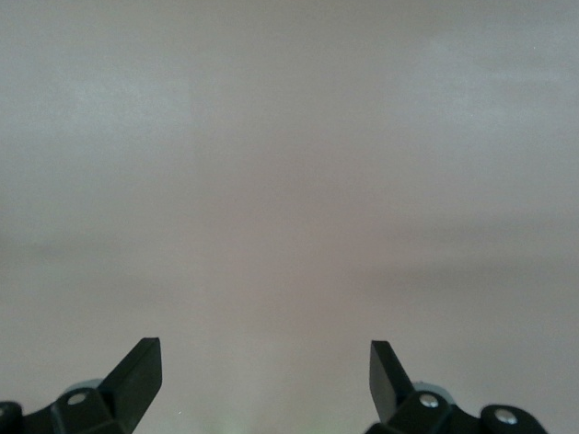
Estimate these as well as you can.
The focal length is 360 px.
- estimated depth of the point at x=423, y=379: 61 cm.
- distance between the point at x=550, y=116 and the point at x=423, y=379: 47 cm.
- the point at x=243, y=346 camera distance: 61 cm.
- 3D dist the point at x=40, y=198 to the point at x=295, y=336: 47 cm.
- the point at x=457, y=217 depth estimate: 56 cm.
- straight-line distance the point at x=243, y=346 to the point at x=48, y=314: 34 cm.
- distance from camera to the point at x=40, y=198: 57 cm.
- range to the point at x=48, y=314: 61 cm.
